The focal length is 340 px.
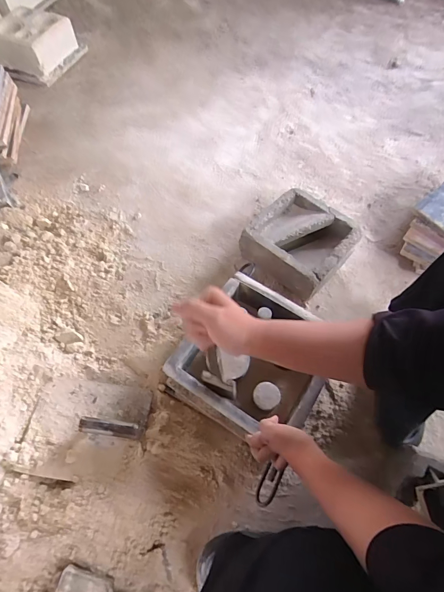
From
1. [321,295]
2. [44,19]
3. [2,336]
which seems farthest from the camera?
[44,19]

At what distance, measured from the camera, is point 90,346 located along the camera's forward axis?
28.50 inches

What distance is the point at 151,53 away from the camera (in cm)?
117.7

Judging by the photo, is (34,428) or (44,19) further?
(44,19)

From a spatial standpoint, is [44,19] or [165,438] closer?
[165,438]

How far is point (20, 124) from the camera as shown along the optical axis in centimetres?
98.6

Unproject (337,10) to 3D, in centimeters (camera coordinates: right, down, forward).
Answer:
(46.5, -114.8, 137.5)

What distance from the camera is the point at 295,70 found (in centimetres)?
118.0

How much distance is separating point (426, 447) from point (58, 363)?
73.0 cm

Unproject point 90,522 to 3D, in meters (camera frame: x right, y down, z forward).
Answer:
(-0.207, 0.355, 0.535)

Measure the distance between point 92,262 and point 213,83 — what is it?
0.742 metres

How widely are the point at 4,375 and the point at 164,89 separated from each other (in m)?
0.935

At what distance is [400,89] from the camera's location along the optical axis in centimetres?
118.6

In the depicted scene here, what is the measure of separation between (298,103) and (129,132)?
0.555 m

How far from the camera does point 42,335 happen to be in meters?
0.709

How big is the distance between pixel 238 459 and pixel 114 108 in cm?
101.4

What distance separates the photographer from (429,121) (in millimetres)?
1092

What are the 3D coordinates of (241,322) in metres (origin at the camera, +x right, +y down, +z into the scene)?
(0.021, 0.029, 0.375)

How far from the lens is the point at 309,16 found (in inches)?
53.11

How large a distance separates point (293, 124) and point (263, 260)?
550 millimetres

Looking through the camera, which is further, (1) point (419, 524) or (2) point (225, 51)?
(2) point (225, 51)

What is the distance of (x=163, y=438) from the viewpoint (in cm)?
60.4

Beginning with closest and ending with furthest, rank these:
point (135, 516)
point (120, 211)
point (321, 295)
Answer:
point (135, 516), point (321, 295), point (120, 211)
